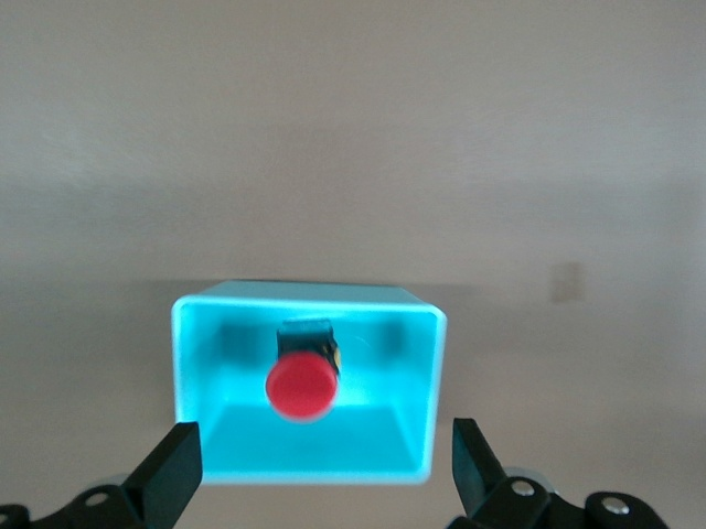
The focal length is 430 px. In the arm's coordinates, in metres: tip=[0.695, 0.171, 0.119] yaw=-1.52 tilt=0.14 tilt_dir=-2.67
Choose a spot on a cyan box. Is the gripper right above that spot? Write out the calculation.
Cyan box: pixel (376, 434)
Spot straight below the gripper: (329, 313)
Offset right in the image: about 0.030 m
Offset up in the image: about -0.082 m
Image right, in the arm's axes = (cos(yaw), sin(yaw)) = (cos(-1.52), sin(-1.52)) = (0.051, -0.999)
Image up, in the arm's axes = (-sin(yaw), cos(yaw)) = (0.999, 0.051)
Move = offset right * image right + offset up * image up = 0.030 * (0.051, -0.999) + (-0.082) * (0.999, 0.051) = (-0.080, -0.034) m
Target = tip + move = (0.695, 0.171) + (-0.080, -0.034) = (0.615, 0.137) m
Distance to move = sqrt((-0.080)^2 + (-0.034)^2) = 0.087 m
Lined up (within 0.02 m)? 0.087 >= 0.02, so no
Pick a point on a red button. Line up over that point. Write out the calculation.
Red button: pixel (302, 380)
Spot straight below the gripper: (329, 313)
Offset right in the image: about -0.015 m
Offset up in the image: about -0.012 m
Image right, in the arm's axes = (cos(yaw), sin(yaw)) = (cos(-1.52), sin(-1.52)) = (0.051, -0.999)
Image up, in the arm's axes = (-sin(yaw), cos(yaw)) = (0.999, 0.051)
Move = offset right * image right + offset up * image up = -0.015 * (0.051, -0.999) + (-0.012) * (0.999, 0.051) = (-0.013, 0.014) m
Target = tip + move = (0.695, 0.171) + (-0.013, 0.014) = (0.682, 0.185) m
Distance to move = sqrt((-0.013)^2 + 0.014^2) = 0.019 m
Lined up already (within 0.02 m)? 0.019 < 0.02, so yes
